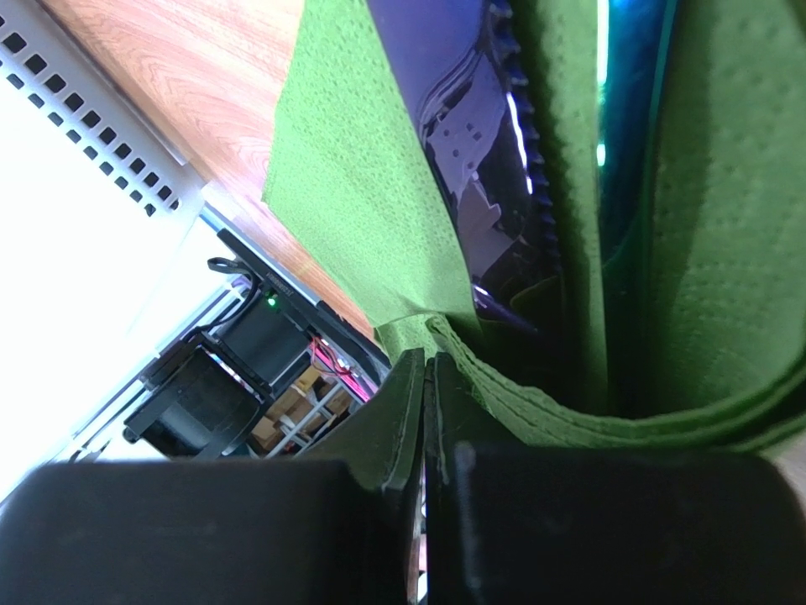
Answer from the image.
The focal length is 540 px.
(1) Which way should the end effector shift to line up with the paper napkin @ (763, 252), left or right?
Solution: It's right for the paper napkin @ (763, 252).
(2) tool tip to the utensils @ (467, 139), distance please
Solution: roughly 9.0 cm
